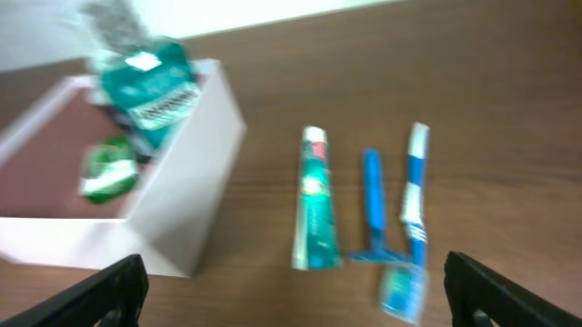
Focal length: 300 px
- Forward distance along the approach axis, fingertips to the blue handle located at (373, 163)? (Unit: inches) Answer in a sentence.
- The forward offset of the blue handle located at (373, 163) from the gripper's fingertips along the gripper's pointing direction is 7.0 inches.
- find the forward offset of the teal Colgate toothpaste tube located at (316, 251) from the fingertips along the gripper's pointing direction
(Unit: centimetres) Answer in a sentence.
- Ignoring sideways offset, the teal Colgate toothpaste tube located at (316, 251) is ahead of the fingertips along the tool axis by 10.8 centimetres.
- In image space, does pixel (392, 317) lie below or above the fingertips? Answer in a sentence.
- In the camera image, pixel (392, 317) is below the fingertips.
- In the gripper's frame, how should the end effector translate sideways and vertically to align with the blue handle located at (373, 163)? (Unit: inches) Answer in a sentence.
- In the gripper frame, pointing the fingers straight at the blue handle located at (373, 163) calls for a shift of 3.0 inches to the right and 1.7 inches down.
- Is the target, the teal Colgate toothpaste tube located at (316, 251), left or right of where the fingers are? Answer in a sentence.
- In this image, the teal Colgate toothpaste tube located at (316, 251) sits on the gripper's right.
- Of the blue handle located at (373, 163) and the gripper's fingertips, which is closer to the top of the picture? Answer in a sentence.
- The blue handle located at (373, 163) is nearer the top of the picture than the gripper's fingertips.
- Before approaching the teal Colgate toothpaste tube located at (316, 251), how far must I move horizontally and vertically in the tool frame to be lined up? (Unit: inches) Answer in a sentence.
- Aligning the claw with the teal Colgate toothpaste tube located at (316, 251) in the gripper frame takes 0.8 inches to the right and 3.4 inches down.
